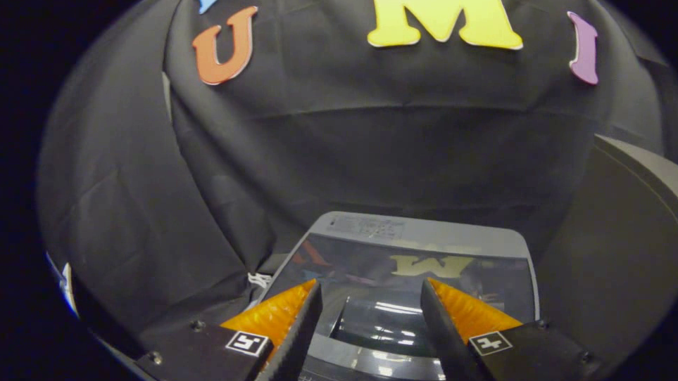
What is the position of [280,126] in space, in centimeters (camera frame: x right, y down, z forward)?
(-18.0, -21.7, 64.3)

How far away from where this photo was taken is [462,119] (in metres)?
0.460

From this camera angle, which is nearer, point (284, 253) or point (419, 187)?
point (419, 187)

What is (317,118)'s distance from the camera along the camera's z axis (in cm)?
59.1

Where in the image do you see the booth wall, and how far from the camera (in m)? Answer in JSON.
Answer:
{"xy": [376, 143], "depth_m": 0.578}

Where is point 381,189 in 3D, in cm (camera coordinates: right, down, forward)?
(12.1, -0.4, 64.9)

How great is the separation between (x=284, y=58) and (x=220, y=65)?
10.93 inches

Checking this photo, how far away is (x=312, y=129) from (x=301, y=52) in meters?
0.261

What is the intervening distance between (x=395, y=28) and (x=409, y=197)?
53.3 cm

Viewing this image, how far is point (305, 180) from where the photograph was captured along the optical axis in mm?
722

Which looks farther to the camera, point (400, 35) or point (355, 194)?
point (355, 194)

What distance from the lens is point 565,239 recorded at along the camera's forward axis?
45.5cm

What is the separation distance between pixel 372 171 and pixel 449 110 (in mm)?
281

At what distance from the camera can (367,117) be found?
545mm

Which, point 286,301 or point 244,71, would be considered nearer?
point 286,301

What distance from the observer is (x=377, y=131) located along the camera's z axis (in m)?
0.556

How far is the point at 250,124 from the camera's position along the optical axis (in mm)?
671

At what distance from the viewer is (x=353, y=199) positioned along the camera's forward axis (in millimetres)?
702

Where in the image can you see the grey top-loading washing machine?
(405,249)
